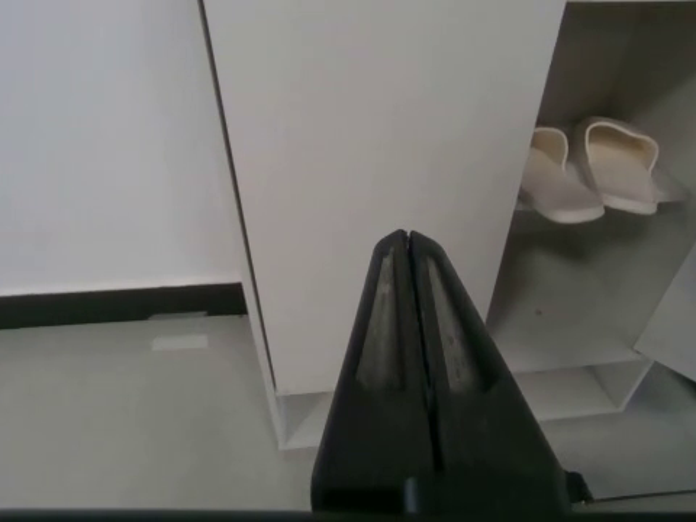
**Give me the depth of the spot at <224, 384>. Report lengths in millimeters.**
~710 mm

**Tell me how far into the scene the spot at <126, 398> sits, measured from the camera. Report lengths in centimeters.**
~69.3 cm

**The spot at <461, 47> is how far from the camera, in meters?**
~0.345 m

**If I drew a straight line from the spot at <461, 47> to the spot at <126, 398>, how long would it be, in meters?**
~0.641 m

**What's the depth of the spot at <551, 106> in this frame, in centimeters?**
~64.1 cm

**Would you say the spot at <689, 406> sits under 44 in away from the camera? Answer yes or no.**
yes

